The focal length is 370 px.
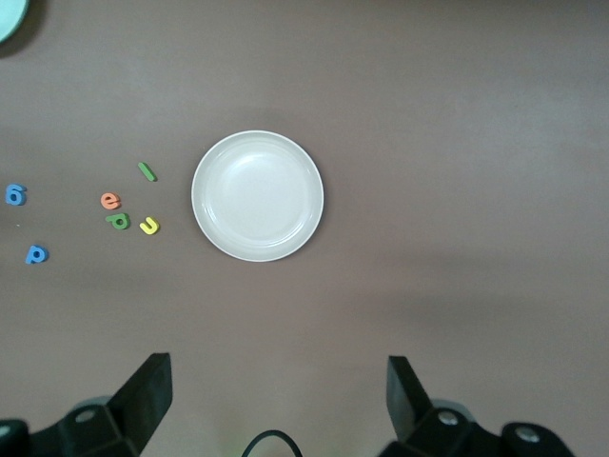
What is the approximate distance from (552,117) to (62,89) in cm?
74.4

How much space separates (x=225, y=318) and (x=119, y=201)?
253 millimetres

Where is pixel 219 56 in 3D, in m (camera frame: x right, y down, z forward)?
(-0.129, -0.256, 0.540)

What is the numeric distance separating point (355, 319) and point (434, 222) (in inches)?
8.07

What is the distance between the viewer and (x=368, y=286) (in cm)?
60.5

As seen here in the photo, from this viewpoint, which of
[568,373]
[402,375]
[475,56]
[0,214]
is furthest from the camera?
[568,373]

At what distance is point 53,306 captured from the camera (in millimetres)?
613

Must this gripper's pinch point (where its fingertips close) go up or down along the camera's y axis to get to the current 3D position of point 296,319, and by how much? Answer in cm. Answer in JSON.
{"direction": "down", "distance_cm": 9.0}

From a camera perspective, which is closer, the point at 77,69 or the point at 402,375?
the point at 402,375

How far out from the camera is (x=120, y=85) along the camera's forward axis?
1.794 feet

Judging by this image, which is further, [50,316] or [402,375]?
[50,316]

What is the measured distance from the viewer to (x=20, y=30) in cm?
53.4

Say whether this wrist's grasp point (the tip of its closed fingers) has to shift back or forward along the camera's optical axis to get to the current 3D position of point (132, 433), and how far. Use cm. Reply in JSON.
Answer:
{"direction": "back", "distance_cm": 4.7}

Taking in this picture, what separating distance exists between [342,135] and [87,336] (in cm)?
54.3

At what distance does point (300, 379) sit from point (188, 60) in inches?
21.40

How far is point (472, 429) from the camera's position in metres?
0.10

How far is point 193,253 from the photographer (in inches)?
23.49

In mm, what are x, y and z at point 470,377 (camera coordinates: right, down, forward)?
(285, 257, 637)

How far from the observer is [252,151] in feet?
1.84

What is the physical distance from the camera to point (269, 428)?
0.66 metres

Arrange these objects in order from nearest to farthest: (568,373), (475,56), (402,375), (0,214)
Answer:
(402,375)
(475,56)
(0,214)
(568,373)

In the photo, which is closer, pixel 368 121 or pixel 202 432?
pixel 368 121

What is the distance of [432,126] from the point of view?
559 millimetres

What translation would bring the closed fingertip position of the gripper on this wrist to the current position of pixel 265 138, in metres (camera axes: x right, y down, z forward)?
(-0.050, -0.196, 0.383)

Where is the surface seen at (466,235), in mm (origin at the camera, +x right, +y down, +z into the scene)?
(257, 9, 591)

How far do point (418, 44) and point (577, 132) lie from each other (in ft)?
0.93

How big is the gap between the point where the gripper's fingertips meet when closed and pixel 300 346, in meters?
0.48
